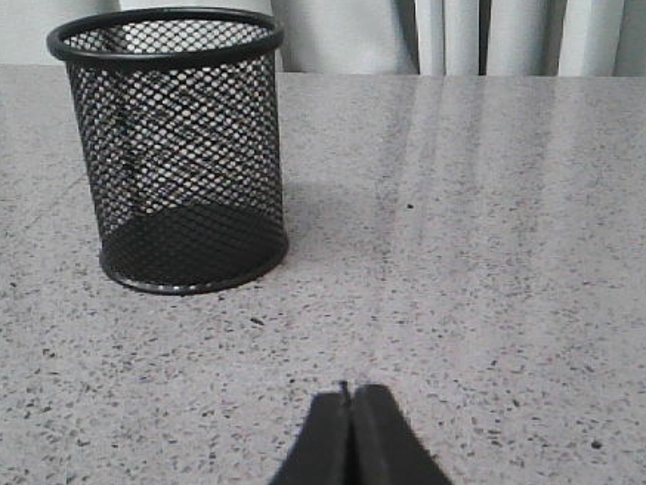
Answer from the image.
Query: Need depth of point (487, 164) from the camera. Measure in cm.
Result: Roughly 41.3 cm
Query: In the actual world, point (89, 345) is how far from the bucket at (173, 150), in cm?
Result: Roughly 7.7 cm
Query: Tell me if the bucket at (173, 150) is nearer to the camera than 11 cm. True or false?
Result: False
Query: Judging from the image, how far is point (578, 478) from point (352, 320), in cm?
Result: Roughly 10.2 cm
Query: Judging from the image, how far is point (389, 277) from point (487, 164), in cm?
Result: Roughly 14.2 cm
